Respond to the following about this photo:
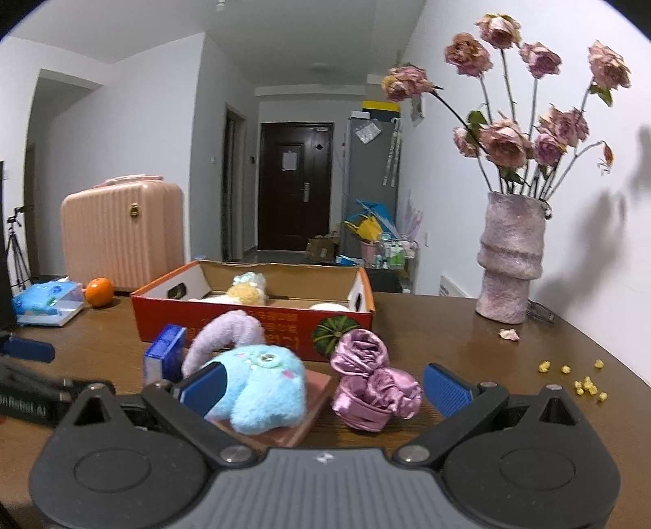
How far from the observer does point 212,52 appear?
223.6 centimetres

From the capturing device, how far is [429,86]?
0.339 m

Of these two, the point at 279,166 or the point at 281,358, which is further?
the point at 279,166

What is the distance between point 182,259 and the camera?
634 millimetres

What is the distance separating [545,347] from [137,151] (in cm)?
334.0

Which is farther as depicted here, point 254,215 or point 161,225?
point 254,215

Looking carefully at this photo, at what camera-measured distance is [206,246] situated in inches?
121.73

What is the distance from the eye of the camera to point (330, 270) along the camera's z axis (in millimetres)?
556

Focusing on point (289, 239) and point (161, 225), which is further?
point (289, 239)

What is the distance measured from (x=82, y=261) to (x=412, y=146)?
7.734 feet

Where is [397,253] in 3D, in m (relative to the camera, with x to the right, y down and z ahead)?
(0.457, -0.262, 1.912)

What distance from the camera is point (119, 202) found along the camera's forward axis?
0.479 metres

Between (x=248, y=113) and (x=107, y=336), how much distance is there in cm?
435.1

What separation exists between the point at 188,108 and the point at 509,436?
311.4 cm

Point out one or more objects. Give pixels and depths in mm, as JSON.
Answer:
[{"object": "open orange cardboard box", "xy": [288, 323], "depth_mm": 349}, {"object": "yellow plush toy", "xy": [246, 291], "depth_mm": 432}]

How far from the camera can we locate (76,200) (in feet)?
1.551

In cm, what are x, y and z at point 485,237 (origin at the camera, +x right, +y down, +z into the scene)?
(29.8, -10.5, 50.7)

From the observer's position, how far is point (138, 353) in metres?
0.348
